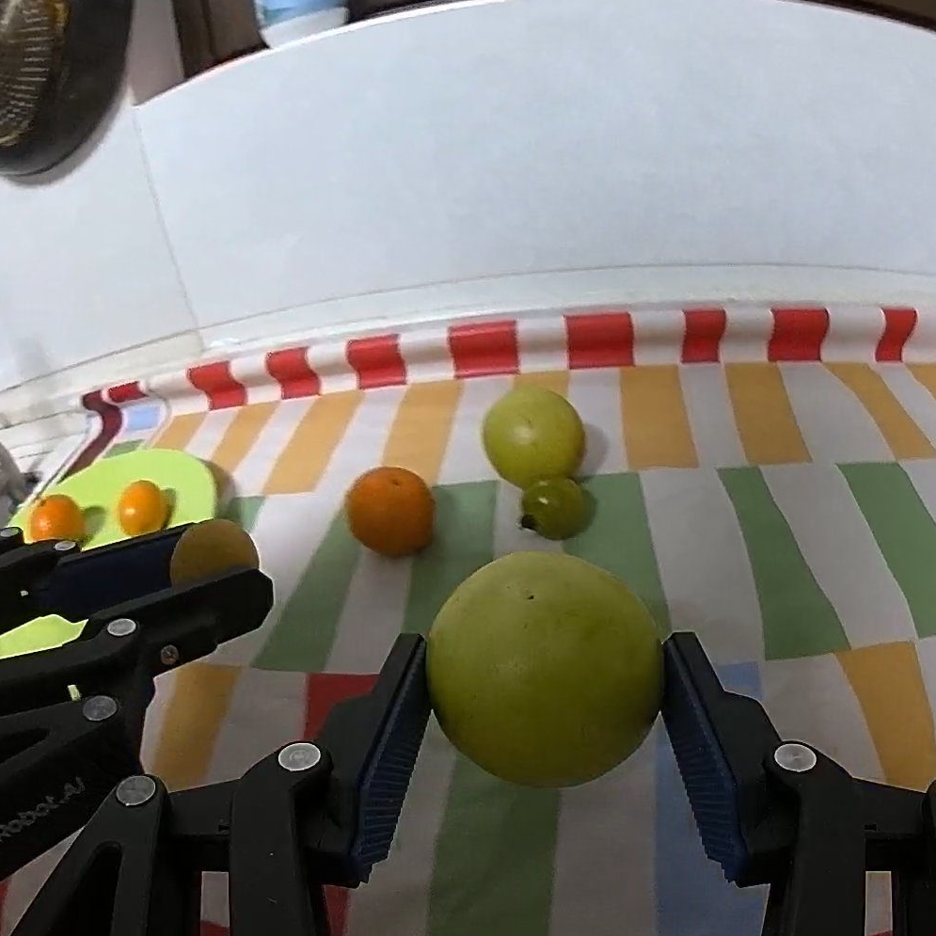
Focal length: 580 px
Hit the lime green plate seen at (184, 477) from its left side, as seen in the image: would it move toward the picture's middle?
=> yes
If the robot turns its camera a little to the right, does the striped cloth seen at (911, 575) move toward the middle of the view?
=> yes
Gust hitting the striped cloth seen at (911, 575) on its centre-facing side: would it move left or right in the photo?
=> right
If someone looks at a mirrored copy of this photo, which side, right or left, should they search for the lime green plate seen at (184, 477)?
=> right
